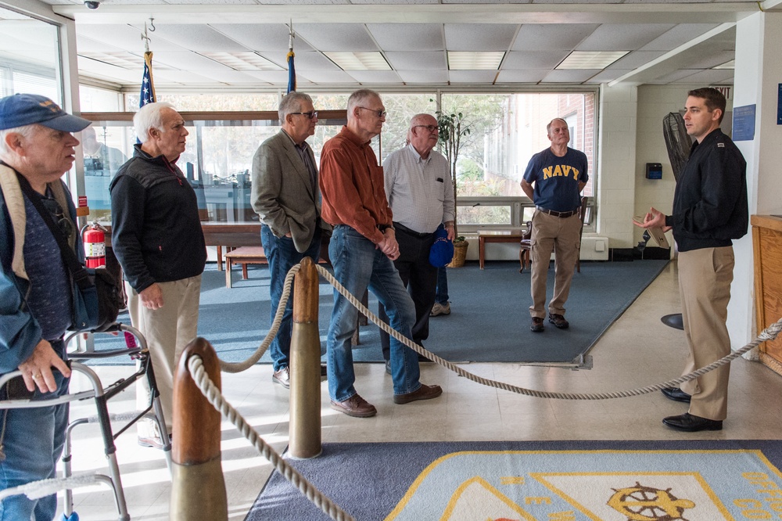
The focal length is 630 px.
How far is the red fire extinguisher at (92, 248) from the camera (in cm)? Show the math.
Opposite edges: (93, 222), (97, 268)
Actual size ≈ 27.2 cm
Size in pixels = √((97 − 93)² + (268 − 222)²) = 46 px
Depth = focal length × actual size / size in pixels = 630 × 27.2 / 46 = 372.5 cm
